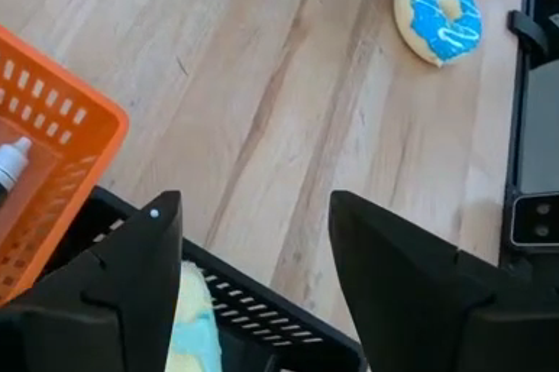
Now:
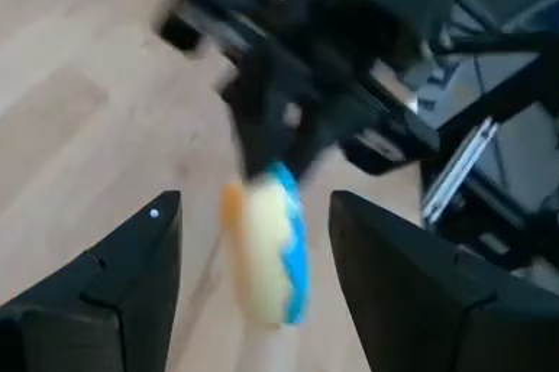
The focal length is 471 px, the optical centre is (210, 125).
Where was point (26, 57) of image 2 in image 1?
out of view
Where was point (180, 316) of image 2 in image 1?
[274, 57]
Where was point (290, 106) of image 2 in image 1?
out of view
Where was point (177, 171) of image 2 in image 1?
out of view
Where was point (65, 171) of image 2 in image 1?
out of view
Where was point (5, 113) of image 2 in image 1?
out of view
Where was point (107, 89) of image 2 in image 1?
out of view
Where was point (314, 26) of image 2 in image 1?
out of view
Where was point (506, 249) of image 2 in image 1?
out of view
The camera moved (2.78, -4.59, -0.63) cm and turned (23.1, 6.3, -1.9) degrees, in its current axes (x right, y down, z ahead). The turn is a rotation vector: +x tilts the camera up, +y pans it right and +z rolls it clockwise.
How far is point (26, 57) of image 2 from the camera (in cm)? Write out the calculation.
In image 1: out of view, so can't triangulate
Depth by eye ~ 38.1 cm
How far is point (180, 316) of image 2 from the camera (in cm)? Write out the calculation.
In image 1: (274, 57)
Lens distortion: small
Without the rotation = (274, 57) rotated by (-23.1, -6.3, 1.9) degrees = (221, 251)
Parallax in y = 251 - 316 = -65 px
Pixels from centre = 251 - 125 = 126 px
Depth = (focal length * move down - pixels from centre * move ahead) / parallax = (471 * (-4.59) - 126 * (-0.63)) / (-65) = (-2161.89 - (-79.38)) / (-65) = -2082.51 / (-65) = 32.0 cm
